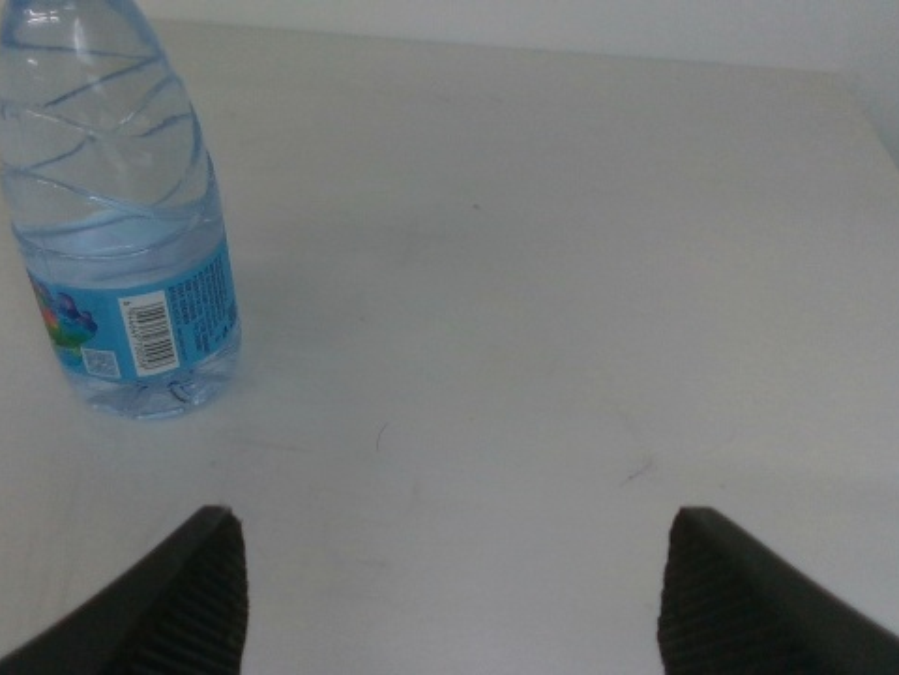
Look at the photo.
How far must you still advance to be level with the bottle seen at (105, 162)?
~13.8 cm
Looking at the gripper, is the bottle seen at (105, 162) off to its left or its right?
Left
